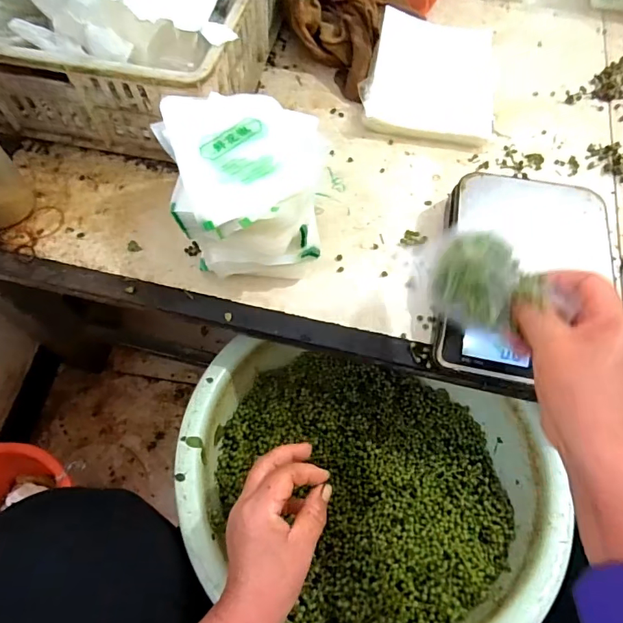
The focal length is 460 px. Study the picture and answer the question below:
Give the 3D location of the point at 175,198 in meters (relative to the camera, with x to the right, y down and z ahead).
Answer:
(-0.119, -0.098, 0.405)

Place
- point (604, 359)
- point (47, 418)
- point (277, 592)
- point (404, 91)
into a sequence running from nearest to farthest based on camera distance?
point (604, 359) → point (277, 592) → point (404, 91) → point (47, 418)

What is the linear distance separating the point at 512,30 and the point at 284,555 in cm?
76.0

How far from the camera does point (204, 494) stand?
1.462ft

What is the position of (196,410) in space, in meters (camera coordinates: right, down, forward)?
(-0.120, 0.103, 0.483)

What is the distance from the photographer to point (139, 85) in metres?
0.47

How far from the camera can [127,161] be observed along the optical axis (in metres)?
0.56

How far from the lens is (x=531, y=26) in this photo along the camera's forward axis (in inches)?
27.34

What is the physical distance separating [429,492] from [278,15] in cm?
66.3

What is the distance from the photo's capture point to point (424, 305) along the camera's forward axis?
1.528 ft

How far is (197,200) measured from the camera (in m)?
0.40

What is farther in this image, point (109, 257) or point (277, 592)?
point (109, 257)

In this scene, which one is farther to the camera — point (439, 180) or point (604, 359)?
point (439, 180)

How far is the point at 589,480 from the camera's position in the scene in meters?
0.27

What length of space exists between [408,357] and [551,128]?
0.38 metres

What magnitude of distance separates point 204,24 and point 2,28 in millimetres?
201

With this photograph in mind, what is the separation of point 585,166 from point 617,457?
1.402ft

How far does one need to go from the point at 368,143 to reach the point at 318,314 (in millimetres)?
248

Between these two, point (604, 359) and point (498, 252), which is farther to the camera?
point (498, 252)

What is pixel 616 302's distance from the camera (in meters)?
0.30

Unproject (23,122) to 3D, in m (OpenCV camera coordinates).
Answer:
(-0.344, -0.226, 0.552)

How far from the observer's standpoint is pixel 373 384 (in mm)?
588

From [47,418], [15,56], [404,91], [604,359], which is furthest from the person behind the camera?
[47,418]
